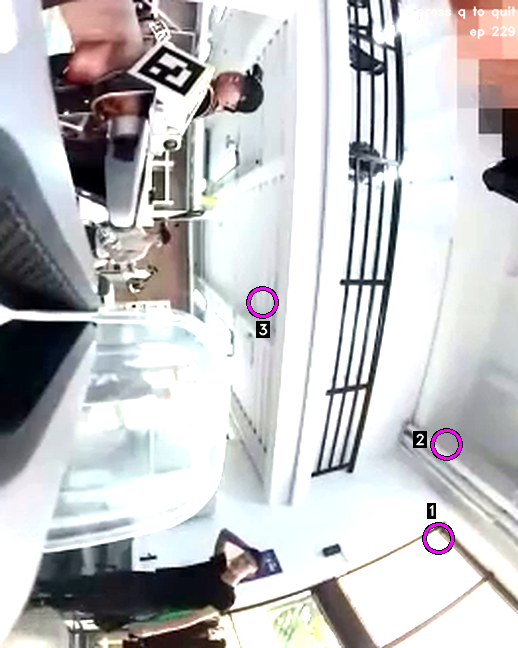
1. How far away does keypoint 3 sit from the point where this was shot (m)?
about 3.86m
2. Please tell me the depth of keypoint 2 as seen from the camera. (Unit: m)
about 4.11m
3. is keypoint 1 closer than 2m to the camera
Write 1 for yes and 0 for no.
0
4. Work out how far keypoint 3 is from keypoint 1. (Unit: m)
about 3.94m
